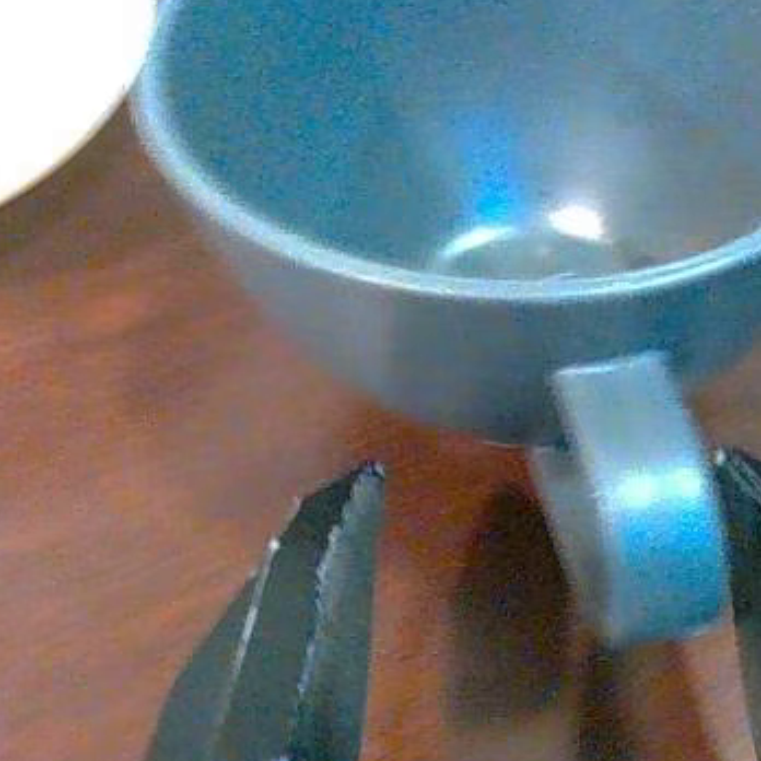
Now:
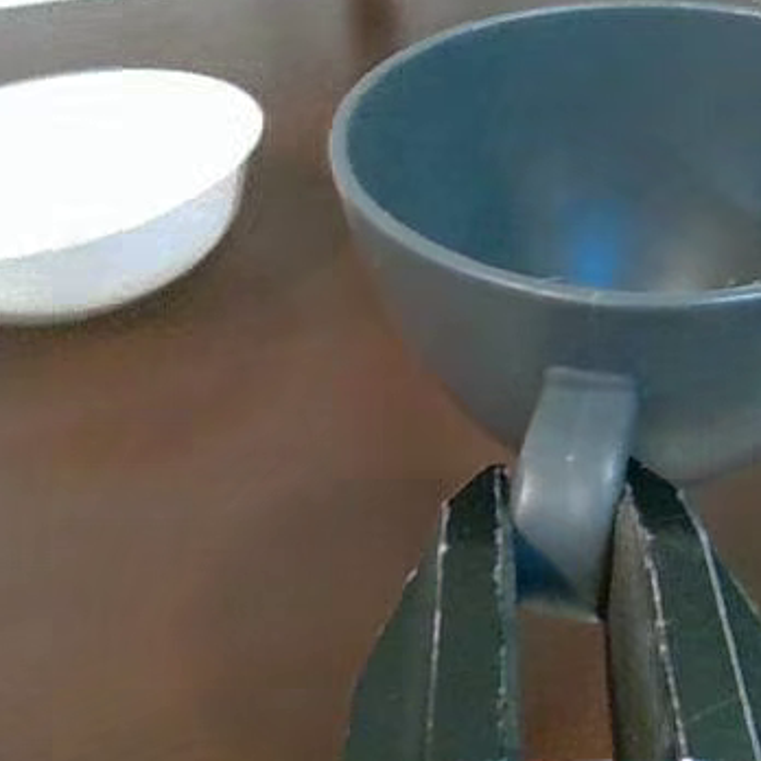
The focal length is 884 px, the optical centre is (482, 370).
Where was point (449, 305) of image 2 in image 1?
moved
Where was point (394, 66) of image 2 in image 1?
moved
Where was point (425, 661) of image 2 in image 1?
on the gripper
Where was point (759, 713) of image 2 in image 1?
on the gripper
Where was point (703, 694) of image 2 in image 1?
on the gripper
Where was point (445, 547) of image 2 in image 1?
on the gripper
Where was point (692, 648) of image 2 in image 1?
on the gripper
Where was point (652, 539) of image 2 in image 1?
on the gripper
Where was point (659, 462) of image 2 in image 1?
on the gripper
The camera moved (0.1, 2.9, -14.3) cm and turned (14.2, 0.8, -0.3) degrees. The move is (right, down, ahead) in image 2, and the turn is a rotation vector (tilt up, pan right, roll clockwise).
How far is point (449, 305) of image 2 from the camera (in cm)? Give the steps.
In image 1: it moved, so can't triangulate
Estimated depth ≈ 11.1 cm
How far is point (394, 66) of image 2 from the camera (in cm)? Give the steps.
In image 1: it moved, so can't triangulate
Estimated depth ≈ 15.1 cm
